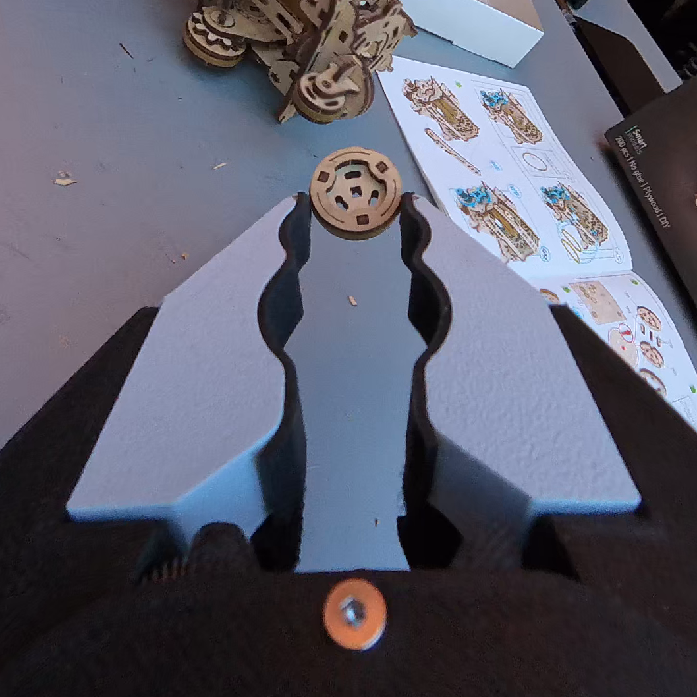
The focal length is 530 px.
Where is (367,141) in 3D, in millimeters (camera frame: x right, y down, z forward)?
(10, -106, 254)

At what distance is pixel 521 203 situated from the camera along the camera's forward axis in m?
0.28

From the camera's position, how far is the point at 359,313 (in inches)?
8.40

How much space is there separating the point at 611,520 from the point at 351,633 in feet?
0.10

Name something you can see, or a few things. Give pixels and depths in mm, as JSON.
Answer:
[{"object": "round wooden disc", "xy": [354, 192], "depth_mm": 151}]

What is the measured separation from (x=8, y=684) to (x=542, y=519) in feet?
0.18

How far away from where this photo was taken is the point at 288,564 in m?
0.17

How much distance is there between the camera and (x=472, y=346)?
0.284 ft

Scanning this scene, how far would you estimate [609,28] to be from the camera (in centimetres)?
49.6

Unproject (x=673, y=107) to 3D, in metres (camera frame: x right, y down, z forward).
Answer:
(0.221, -0.164, 0.326)

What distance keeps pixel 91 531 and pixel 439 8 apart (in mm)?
349

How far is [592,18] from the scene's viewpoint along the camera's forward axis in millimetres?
487

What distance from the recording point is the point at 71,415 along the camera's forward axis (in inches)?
3.12

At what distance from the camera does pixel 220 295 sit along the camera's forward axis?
0.321 feet
